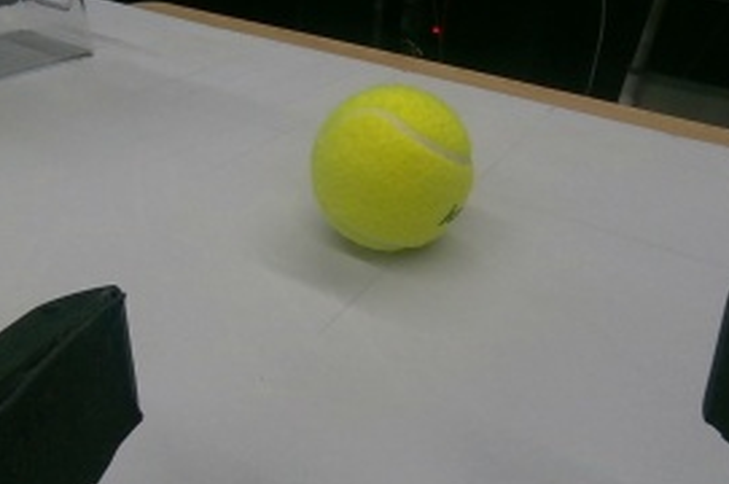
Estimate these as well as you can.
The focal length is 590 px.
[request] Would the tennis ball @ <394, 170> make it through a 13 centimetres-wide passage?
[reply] Yes.
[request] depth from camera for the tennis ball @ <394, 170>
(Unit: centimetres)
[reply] It's 21.2 centimetres away.
